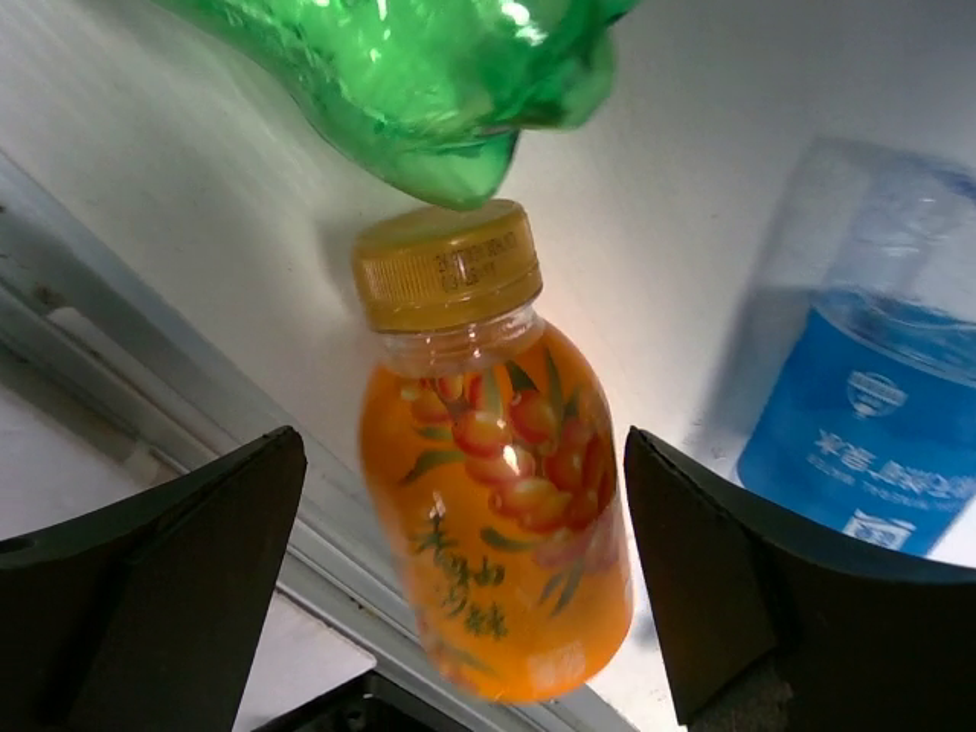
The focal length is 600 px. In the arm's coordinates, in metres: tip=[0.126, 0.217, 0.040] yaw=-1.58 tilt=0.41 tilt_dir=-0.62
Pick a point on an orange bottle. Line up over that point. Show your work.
Orange bottle: pixel (496, 519)
Where the gripper would land: (463, 441)
Offset right in the image ~ 0.002 m
Offset up in the image ~ 0.000 m
Image right, in the arm's axes = (cos(yaw), sin(yaw)) = (cos(-1.58), sin(-1.58)) = (-0.009, -1.000)
Image up, in the arm's axes = (-sin(yaw), cos(yaw)) = (1.000, -0.009)
Move = offset right * image right + offset up * image up = 0.002 * (-0.009, -1.000) + 0.000 * (1.000, -0.009) = (0.000, -0.002) m
Target = tip + move = (0.126, 0.217) + (0.000, -0.002) = (0.126, 0.215) m
Distance to move = sqrt(0.000**2 + (-0.002)**2) = 0.002 m
Lined up already (within 0.02 m)? 0.002 < 0.02, so yes
